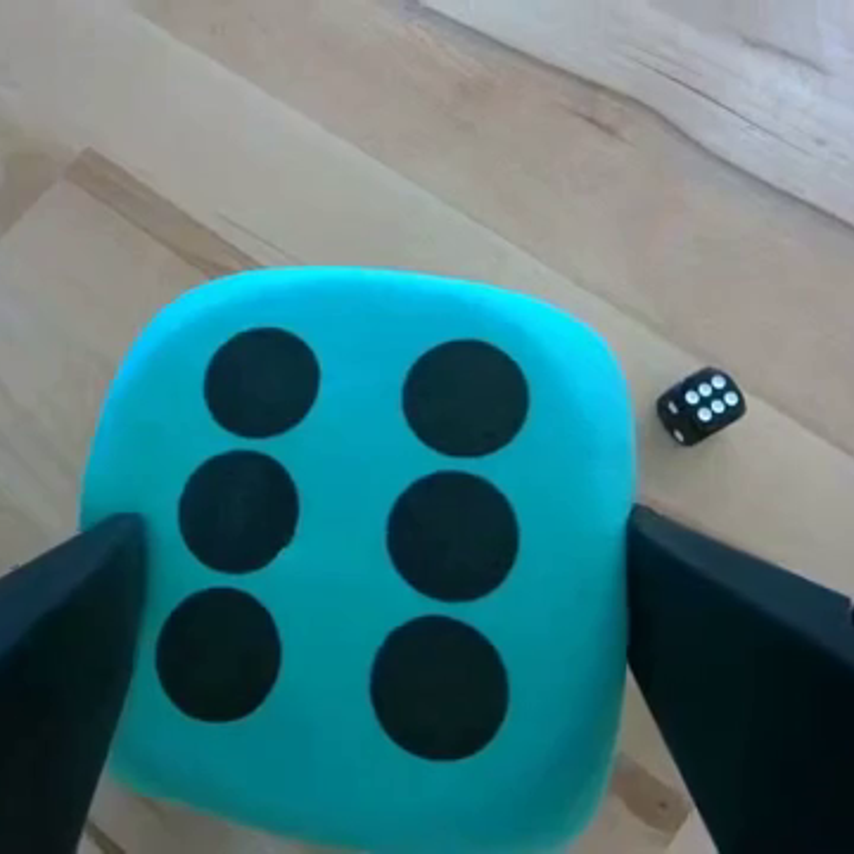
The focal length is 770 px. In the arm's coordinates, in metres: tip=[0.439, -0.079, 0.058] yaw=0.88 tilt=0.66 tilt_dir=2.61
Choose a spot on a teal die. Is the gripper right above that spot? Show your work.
Teal die: pixel (371, 546)
Spot straight below the gripper: (393, 555)
Gap right in the picture: about -0.003 m
Gap up in the picture: about 0.000 m
Picture right, in the arm's axes = (cos(yaw), sin(yaw)) = (cos(0.88), sin(0.88)) = (0.637, 0.771)
Picture up, in the arm's axes = (-sin(yaw), cos(yaw)) = (-0.771, 0.637)
Move = gap right * picture right + gap up * picture up = -0.003 * (0.637, 0.771) + 0.000 * (-0.771, 0.637) = (-0.002, -0.002) m
Target = tip + move = (0.439, -0.079) + (-0.002, -0.002) = (0.437, -0.081) m
Length of the move = sqrt((-0.002)^2 + (-0.002)^2) = 0.003 m
Lined up (within 0.02 m)? 0.003 < 0.02, so yes
